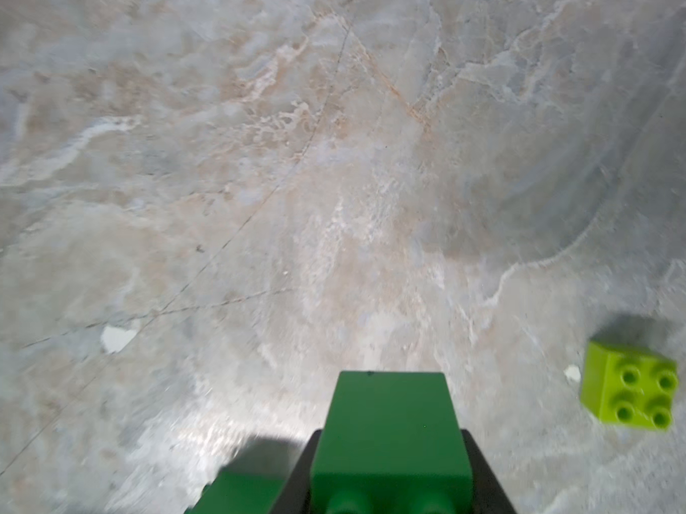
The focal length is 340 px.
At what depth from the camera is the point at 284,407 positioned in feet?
0.636

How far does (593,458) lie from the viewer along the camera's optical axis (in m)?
0.169

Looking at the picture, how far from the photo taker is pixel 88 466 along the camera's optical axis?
0.214 meters

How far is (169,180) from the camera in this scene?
7.78 inches

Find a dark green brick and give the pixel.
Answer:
[387,428]

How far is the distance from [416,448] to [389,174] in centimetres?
13.6

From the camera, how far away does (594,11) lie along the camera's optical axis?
15.8cm

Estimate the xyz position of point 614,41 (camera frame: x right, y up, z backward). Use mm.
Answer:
(139, 103, -157)

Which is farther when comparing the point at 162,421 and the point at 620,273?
the point at 162,421

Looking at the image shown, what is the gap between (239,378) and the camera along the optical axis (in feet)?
0.646

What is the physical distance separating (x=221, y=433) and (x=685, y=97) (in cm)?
29.8

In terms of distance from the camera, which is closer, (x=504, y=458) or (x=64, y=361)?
(x=504, y=458)

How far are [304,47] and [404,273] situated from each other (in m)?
0.123

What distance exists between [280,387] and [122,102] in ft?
0.552

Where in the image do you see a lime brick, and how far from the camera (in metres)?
(628,385), 0.142 metres

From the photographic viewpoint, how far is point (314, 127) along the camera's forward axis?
18.3 centimetres

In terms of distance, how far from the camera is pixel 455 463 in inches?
2.51

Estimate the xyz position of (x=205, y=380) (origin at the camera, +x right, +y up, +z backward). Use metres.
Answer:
(-0.075, -0.064, -0.200)
